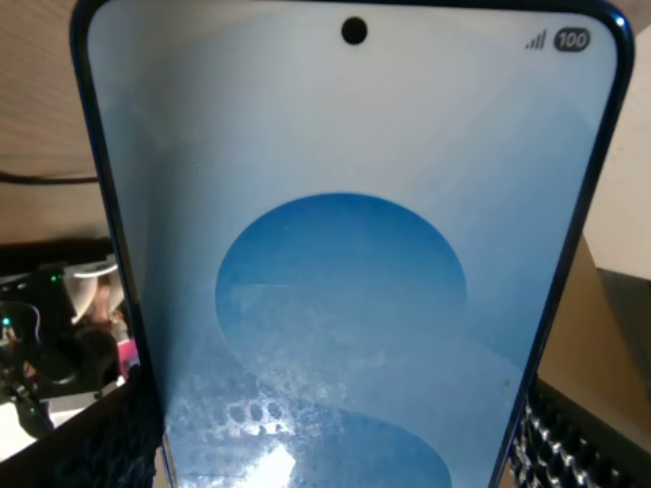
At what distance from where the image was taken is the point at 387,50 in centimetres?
6.1

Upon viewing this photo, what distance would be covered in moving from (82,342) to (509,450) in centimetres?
49.9

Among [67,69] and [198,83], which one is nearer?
[198,83]

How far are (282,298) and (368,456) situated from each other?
0.043 metres

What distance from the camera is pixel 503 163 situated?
67mm

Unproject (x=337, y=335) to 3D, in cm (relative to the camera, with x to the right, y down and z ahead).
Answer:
(0.2, 1.7, 8.1)

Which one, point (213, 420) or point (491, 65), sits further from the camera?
point (213, 420)

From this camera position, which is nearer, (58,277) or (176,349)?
(176,349)

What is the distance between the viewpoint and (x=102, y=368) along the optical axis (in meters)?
0.485

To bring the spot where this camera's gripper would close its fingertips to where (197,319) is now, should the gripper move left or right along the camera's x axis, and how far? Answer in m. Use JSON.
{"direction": "left", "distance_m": 0.025}

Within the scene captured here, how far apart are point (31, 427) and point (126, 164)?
1.842ft

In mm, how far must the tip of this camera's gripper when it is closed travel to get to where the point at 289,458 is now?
16

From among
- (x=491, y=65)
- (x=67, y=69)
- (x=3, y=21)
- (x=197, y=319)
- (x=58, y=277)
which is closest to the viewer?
(x=491, y=65)

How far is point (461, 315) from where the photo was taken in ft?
0.255

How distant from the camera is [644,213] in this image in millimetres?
680

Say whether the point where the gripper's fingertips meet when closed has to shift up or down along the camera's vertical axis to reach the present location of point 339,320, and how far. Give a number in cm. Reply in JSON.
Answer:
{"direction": "up", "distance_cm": 2.0}

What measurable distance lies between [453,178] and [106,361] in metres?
0.519

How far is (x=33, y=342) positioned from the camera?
47.6 cm

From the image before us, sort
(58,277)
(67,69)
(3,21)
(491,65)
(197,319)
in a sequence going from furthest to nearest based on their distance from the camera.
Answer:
(58,277)
(67,69)
(3,21)
(197,319)
(491,65)

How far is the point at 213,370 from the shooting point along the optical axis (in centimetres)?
8.6

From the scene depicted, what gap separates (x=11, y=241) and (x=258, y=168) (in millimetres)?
470

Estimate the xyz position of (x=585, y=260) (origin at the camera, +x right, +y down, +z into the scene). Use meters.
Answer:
(0.548, 0.036, 0.908)

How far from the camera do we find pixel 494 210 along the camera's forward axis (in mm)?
70

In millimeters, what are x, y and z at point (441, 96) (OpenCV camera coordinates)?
(17, -21, 63)

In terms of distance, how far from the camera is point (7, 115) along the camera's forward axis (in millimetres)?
206

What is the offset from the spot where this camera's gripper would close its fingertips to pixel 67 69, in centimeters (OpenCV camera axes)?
(-11.0, -10.7, 9.1)

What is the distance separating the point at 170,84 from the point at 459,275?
0.054 m
